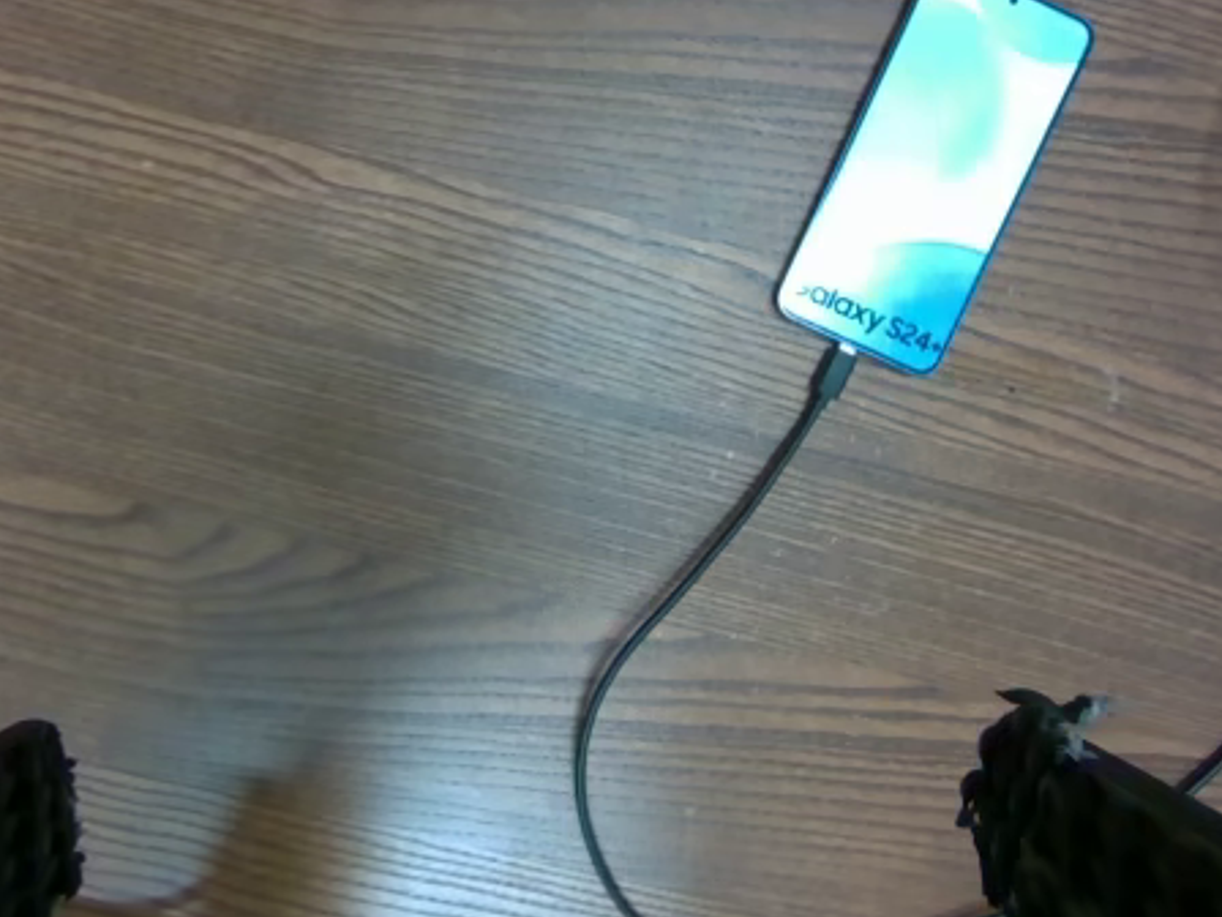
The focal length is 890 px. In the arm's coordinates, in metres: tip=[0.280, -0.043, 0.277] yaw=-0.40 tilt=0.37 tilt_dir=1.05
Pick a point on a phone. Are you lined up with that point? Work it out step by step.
Phone: pixel (991, 47)
Spot straight below the gripper: (464, 478)
Offset right in the picture ~ 0.214 m
Offset up in the picture ~ 0.180 m
Picture right, in the arm's axes = (cos(yaw), sin(yaw)) = (cos(-0.40), sin(-0.40)) = (0.921, -0.389)
Picture up, in the arm's axes = (-sin(yaw), cos(yaw)) = (0.389, 0.921)
Move = offset right * picture right + offset up * picture up = 0.214 * (0.921, -0.389) + 0.180 * (0.389, 0.921) = (0.267, 0.083) m
Goal = tip + move = (0.280, -0.043) + (0.267, 0.083) = (0.547, 0.040) m
Distance to move = sqrt(0.267**2 + 0.083**2) = 0.280 m
Lined up (within 0.02 m)? 0.280 >= 0.02, so no
